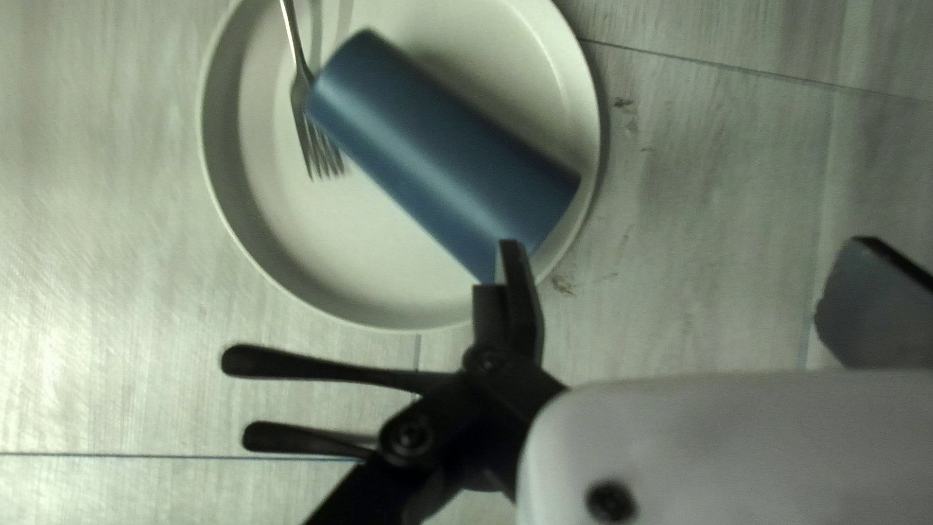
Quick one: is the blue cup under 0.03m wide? No.
